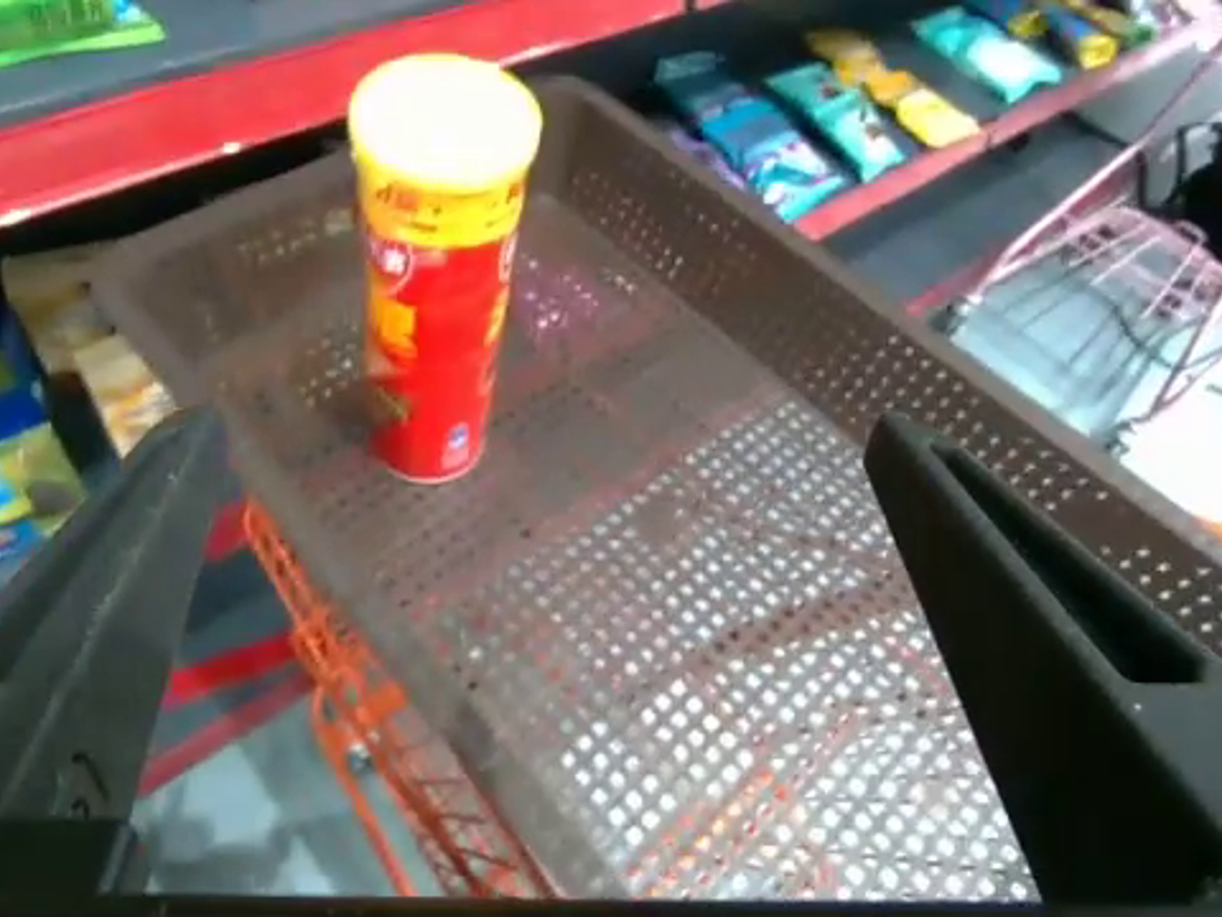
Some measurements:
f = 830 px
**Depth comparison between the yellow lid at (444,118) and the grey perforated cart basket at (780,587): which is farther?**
The grey perforated cart basket.

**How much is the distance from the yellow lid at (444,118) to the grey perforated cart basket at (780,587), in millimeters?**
297 mm.

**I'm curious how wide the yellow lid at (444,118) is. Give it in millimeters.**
69 mm.

